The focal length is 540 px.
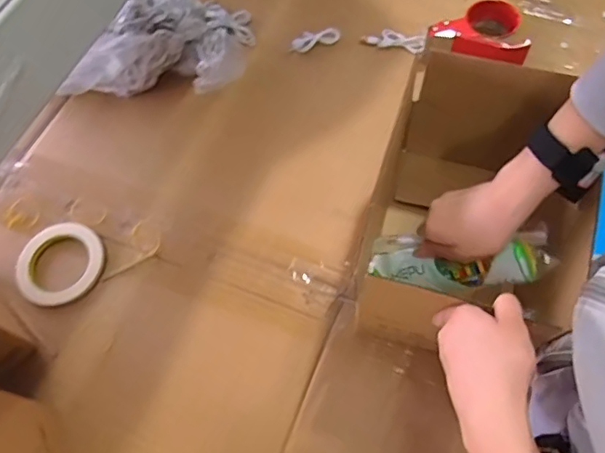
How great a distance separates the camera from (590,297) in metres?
0.315

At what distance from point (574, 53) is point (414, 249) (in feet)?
1.580

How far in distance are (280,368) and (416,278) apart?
189 millimetres

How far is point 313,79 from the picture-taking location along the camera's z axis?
2.668ft

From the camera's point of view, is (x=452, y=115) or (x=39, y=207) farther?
(x=39, y=207)

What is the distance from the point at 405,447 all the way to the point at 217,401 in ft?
0.703

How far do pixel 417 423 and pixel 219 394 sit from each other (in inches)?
8.80

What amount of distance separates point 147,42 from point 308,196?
315 mm

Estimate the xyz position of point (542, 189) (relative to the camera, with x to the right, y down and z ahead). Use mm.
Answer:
(205, -32, 456)

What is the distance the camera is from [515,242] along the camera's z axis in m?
0.504

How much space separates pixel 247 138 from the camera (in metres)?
0.772

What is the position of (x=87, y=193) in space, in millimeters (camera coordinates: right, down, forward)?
(-297, -46, 755)

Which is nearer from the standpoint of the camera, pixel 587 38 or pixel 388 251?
pixel 388 251

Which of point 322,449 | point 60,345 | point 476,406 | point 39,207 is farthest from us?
point 39,207

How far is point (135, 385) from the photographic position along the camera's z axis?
2.083 ft

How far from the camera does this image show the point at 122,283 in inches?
27.29

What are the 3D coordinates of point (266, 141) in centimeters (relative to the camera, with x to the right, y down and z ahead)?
(-5.1, -12.0, 76.6)

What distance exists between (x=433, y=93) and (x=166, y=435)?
489 millimetres

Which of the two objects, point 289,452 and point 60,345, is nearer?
point 289,452

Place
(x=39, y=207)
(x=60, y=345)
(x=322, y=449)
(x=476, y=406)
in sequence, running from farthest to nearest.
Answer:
(x=39, y=207), (x=60, y=345), (x=322, y=449), (x=476, y=406)

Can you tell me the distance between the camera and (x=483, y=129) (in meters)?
0.637

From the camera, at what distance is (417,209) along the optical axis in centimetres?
68.2

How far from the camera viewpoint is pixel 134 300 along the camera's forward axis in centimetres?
68.2
